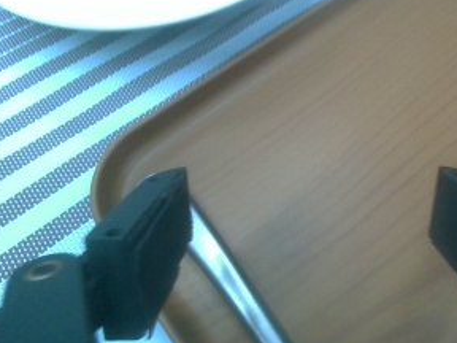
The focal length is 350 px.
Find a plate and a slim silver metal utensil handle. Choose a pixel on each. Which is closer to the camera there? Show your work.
Plate: pixel (96, 3), depth: about 17.6 cm
Slim silver metal utensil handle: pixel (208, 250), depth: about 14.2 cm
Compare the depths: 14.2 < 17.6
Closer to the camera: slim silver metal utensil handle
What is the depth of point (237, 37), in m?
0.201
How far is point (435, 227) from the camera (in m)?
0.097
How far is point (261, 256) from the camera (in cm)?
14.3
